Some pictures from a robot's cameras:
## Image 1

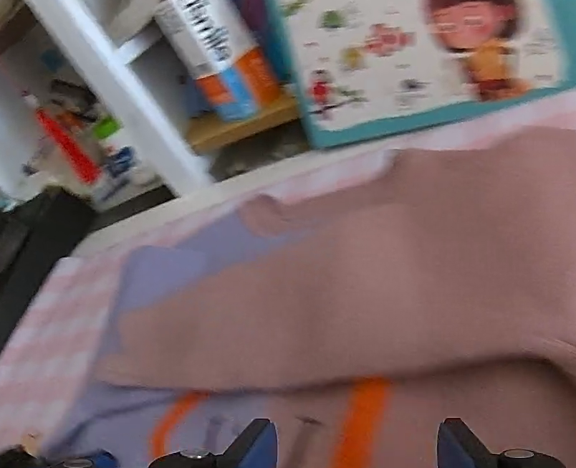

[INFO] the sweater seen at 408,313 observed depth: 23.7 cm
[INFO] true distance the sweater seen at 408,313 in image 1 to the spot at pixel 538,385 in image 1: 7.0 cm
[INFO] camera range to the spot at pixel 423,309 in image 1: 23.3 cm
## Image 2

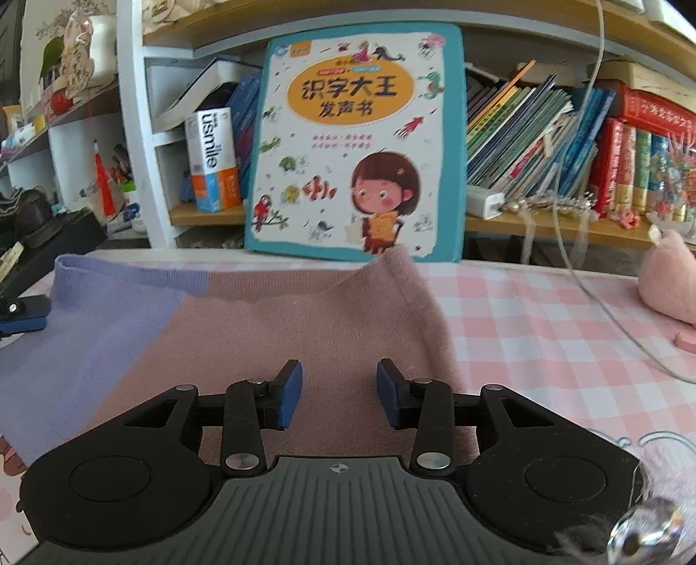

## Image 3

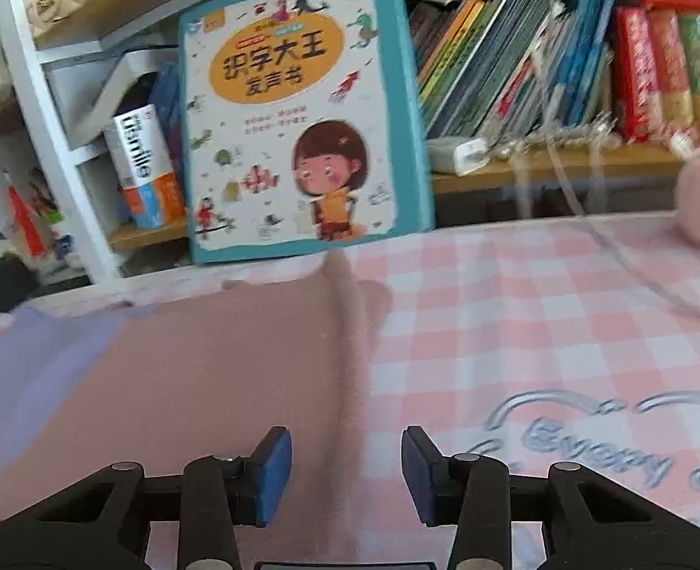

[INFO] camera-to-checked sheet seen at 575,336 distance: 22.7 cm
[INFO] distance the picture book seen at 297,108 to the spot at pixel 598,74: 30.3 cm
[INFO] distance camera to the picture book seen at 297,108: 40.1 cm
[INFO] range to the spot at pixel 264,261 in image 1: 34.0 cm
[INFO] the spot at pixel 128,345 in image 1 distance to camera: 35.5 cm
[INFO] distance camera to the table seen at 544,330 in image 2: 21.5 cm
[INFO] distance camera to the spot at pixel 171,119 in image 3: 50.9 cm
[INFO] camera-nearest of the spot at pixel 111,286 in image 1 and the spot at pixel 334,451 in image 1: the spot at pixel 334,451 in image 1
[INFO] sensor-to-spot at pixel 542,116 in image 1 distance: 33.2 cm
